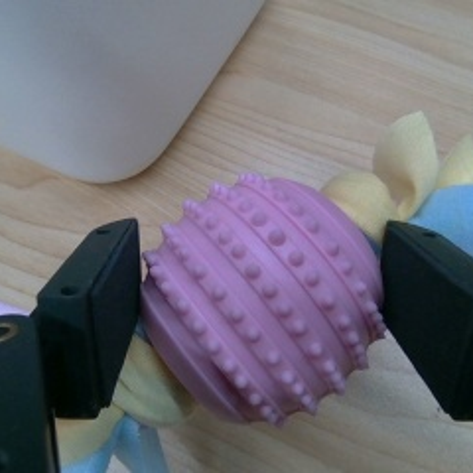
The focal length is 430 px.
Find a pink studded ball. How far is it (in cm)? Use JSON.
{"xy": [263, 290], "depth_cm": 8.1}
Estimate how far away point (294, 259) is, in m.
0.082
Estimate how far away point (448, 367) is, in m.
0.074
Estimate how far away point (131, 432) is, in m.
0.094
